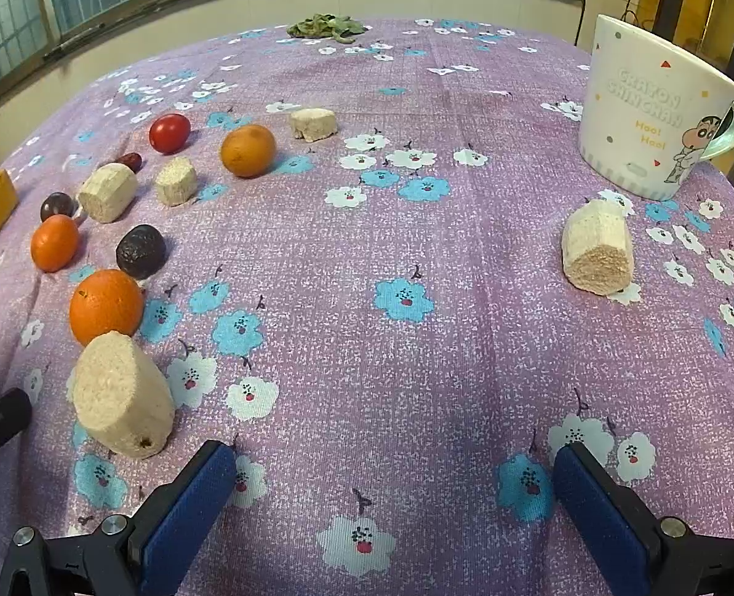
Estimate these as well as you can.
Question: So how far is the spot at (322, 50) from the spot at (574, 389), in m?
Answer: approx. 0.434 meters

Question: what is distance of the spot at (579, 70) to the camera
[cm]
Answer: approx. 34.8 centimeters

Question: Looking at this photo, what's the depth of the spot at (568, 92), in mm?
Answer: approx. 294 millimeters

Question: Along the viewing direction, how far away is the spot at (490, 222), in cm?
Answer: approx. 17.0 centimeters

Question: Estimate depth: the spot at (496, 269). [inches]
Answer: approx. 6.0 inches

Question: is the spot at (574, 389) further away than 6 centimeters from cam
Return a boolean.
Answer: true

